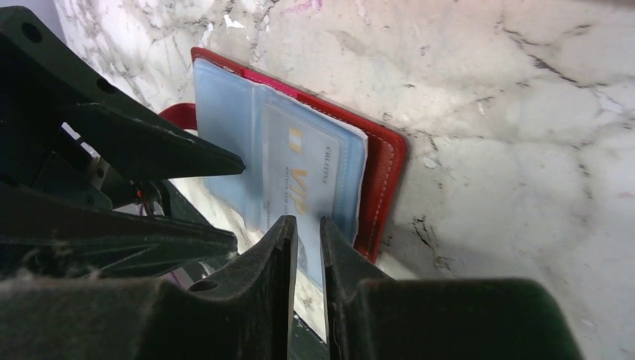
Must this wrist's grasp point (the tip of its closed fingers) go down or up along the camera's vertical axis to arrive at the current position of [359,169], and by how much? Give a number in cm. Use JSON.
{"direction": "up", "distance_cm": 2.4}

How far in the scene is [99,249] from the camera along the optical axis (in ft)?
0.45

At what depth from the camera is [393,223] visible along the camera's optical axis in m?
0.14

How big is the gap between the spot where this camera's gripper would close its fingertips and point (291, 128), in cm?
4.4

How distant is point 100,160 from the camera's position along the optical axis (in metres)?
0.19

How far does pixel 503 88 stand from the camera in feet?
0.30

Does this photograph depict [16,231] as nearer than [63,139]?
Yes

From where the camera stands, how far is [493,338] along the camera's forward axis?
0.03 m

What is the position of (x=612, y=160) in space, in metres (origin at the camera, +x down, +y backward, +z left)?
(-0.005, -0.079, -0.072)

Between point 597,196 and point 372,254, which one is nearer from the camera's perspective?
point 597,196

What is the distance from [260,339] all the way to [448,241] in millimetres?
83

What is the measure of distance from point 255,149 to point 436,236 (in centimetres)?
10.6

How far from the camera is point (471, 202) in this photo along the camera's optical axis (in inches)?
4.27

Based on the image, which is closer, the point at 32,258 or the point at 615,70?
the point at 615,70

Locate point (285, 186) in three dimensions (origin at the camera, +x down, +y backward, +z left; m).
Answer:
(0.002, -0.169, 0.018)

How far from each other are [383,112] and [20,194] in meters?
0.14

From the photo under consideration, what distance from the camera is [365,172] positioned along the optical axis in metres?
0.13

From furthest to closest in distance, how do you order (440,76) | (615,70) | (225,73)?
(225,73), (440,76), (615,70)

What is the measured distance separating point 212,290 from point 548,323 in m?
0.06

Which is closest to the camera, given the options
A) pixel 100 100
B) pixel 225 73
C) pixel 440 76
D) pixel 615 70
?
pixel 615 70

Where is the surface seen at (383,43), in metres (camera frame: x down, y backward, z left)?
(-0.048, -0.113, -0.022)

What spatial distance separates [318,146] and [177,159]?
0.09m

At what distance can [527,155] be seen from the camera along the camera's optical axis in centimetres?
9.2

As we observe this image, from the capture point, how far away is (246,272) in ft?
0.27

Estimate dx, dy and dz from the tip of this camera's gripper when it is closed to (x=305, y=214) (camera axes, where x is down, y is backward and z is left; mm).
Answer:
(-2, -14, 2)

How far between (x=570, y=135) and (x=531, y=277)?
47 mm

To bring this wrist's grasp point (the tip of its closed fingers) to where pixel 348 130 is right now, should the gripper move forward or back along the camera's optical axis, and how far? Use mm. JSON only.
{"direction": "back", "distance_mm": 21}
